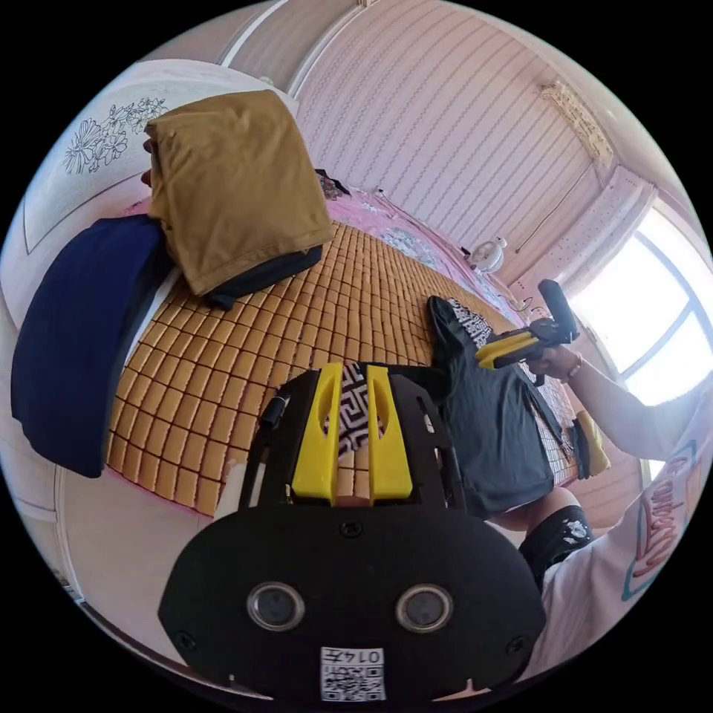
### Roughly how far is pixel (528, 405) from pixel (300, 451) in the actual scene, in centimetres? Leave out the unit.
66.7

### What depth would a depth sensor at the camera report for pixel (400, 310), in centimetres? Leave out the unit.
44.7

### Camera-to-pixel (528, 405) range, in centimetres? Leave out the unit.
48.7

